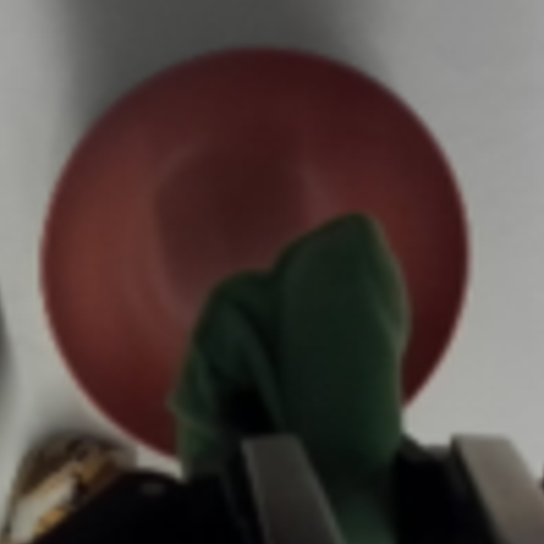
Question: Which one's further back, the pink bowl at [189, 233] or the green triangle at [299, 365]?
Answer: pink bowl

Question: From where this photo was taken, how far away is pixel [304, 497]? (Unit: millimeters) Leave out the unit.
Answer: 96

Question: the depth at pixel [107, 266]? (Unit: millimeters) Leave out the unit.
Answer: 305

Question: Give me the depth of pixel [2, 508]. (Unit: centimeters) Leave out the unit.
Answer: 33.2

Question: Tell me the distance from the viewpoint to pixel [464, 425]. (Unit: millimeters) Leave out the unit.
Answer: 362

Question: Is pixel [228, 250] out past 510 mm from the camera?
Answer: no

